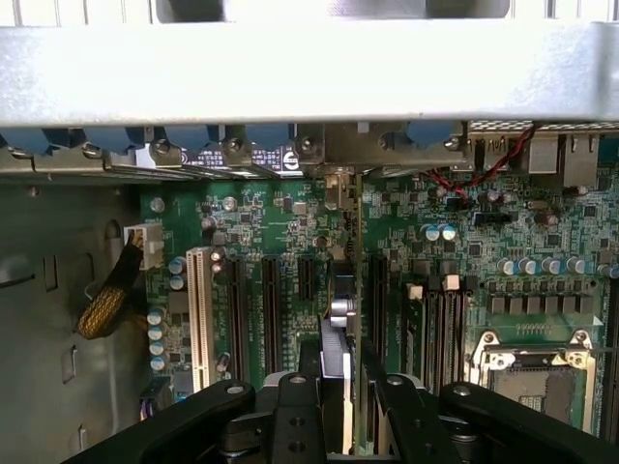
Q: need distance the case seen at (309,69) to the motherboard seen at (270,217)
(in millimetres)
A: 157
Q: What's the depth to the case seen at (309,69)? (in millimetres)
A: 64
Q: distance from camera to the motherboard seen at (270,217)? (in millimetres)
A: 219
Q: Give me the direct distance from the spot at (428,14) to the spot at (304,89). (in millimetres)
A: 205
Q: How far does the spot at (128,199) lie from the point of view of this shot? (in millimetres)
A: 218
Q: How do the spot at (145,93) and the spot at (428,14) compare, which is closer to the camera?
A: spot at (145,93)
